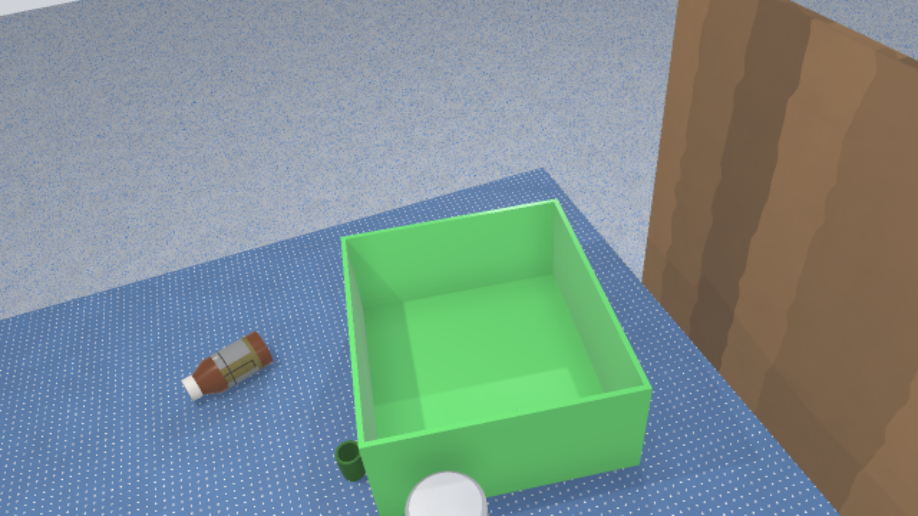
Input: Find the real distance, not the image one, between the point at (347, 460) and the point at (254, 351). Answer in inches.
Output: 8 inches.
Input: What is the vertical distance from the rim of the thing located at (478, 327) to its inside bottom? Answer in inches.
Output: 5 inches.
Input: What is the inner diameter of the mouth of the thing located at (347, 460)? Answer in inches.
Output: 1 inch.
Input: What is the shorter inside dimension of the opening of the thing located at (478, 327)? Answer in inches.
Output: 11 inches.
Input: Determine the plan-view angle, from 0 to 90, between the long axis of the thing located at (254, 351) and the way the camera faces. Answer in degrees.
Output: 55 degrees.
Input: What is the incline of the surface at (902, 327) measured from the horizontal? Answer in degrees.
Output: 90 degrees.
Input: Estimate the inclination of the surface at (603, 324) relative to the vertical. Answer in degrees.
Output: 0 degrees.
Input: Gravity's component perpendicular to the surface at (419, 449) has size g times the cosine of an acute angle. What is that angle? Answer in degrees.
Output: 90 degrees.
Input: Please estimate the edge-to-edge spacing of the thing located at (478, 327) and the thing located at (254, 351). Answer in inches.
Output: 5 inches.
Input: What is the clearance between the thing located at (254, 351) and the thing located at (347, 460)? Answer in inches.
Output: 7 inches.
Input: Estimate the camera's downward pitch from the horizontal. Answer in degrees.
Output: 41 degrees.
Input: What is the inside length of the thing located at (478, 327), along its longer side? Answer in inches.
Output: 12 inches.
